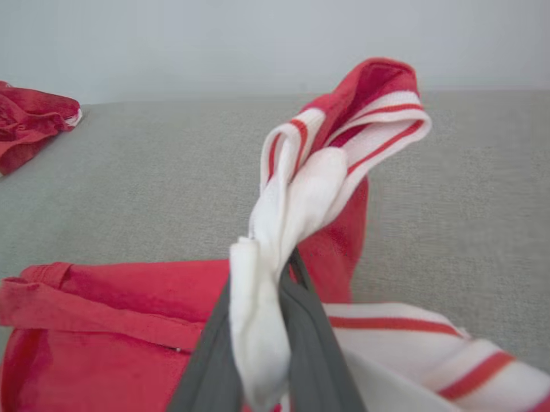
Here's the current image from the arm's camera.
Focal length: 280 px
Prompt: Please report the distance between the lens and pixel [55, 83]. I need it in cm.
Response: The depth is 75.2 centimeters.

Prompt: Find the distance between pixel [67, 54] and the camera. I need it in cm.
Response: 67.0 centimeters, roughly.

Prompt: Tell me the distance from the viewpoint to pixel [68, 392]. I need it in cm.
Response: 19.2 centimeters, roughly.

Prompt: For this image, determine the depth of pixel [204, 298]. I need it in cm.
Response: 21.5 centimeters from the camera.

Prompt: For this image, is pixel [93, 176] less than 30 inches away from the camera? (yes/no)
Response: yes

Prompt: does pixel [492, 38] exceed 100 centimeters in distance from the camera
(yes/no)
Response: no

